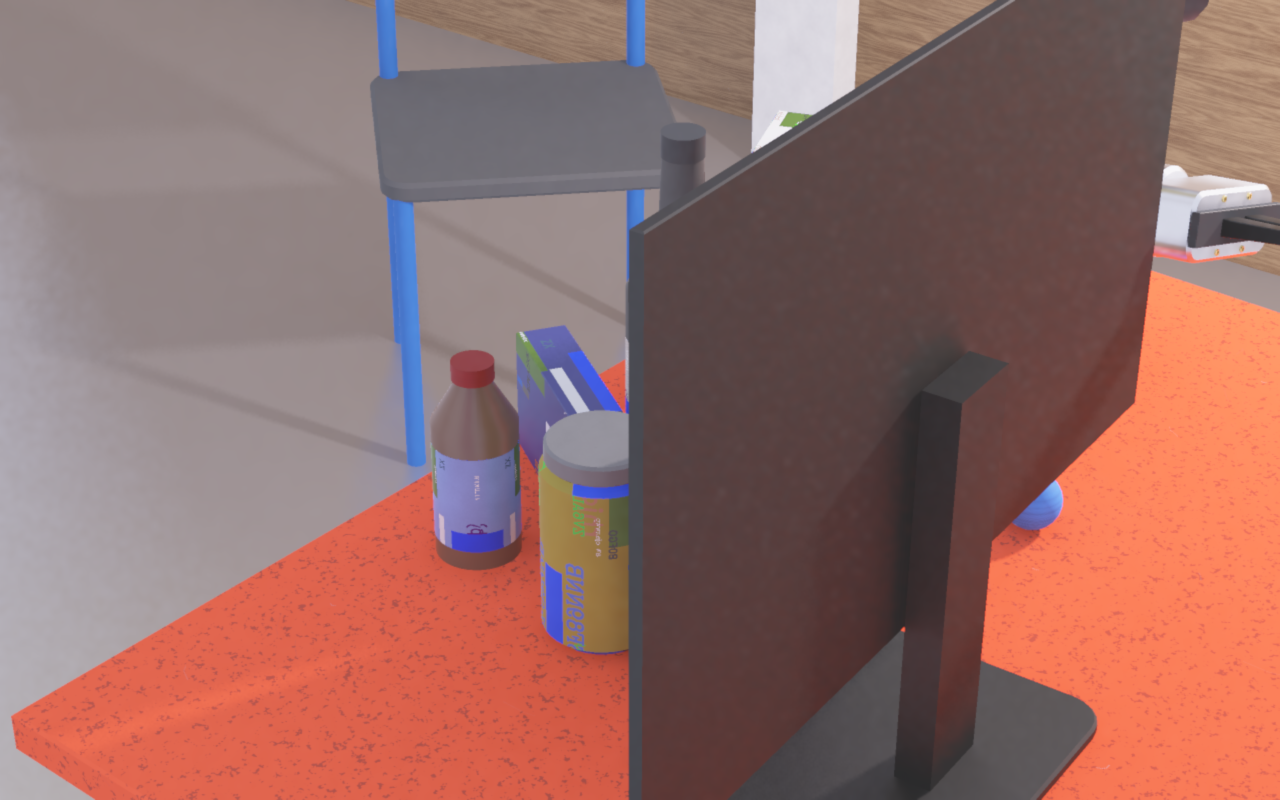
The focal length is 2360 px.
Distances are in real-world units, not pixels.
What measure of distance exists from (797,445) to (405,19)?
4.011m

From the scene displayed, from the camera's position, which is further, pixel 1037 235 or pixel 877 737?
pixel 877 737

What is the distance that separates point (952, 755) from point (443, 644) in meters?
0.350

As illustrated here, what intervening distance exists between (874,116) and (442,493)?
1.854ft

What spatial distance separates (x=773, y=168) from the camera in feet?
3.553

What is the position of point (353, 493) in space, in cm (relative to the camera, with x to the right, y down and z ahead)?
(-41.6, 13.6, 342.5)

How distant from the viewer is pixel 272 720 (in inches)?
58.72

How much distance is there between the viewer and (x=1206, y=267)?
159.87 inches

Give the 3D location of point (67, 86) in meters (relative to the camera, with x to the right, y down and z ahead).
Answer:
(-1.151, -0.630, 4.740)

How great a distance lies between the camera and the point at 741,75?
457.4 centimetres

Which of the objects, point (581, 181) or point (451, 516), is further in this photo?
point (581, 181)

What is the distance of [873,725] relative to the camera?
147.3 centimetres

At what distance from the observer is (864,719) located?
1478mm

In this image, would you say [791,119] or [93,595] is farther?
[93,595]

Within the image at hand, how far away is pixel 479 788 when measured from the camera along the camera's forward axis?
4.706 feet

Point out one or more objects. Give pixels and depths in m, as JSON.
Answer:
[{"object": "jar", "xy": [585, 531], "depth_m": 1.499}]

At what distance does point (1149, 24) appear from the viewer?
142.1 cm

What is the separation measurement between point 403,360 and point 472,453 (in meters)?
1.831
